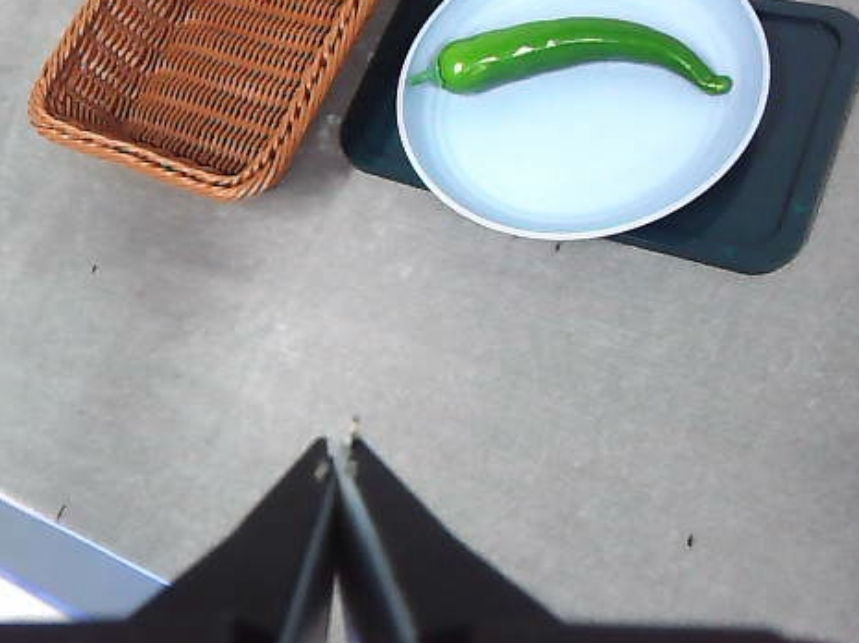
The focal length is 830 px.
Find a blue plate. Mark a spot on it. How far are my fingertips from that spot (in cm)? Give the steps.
Where the fingertips would meet: at (344, 498), depth ≈ 12.3 cm
Blue plate: at (584, 152), depth ≈ 47.7 cm
Forward = object depth − fingertip depth = 47.7 − 12.3 = 35.4 cm
Right of the fingertips ≈ 14.0 cm
Down from the fingertips ≈ -11.3 cm
Straight-line distance = √(forward² + right² + down²) = √(35.4² + 14.0² + (-11.3)²) = 39.7 cm
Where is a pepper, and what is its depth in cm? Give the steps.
Pixel: (477, 61)
Opposite edges: (438, 55), (695, 55)
Size in the image = 695 − 438 = 257 px
Real size ≈ 14.1 cm
Distance from the camera = focal length × real size ÷ size in the image = 830 × 14.1 ÷ 257 = 45.5 cm
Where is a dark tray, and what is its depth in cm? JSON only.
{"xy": [749, 226], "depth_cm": 43.8}
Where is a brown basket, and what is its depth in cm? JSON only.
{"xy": [185, 80], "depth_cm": 57.7}
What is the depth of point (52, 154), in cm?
60.5
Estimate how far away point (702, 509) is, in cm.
40.1
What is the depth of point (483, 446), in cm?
44.2
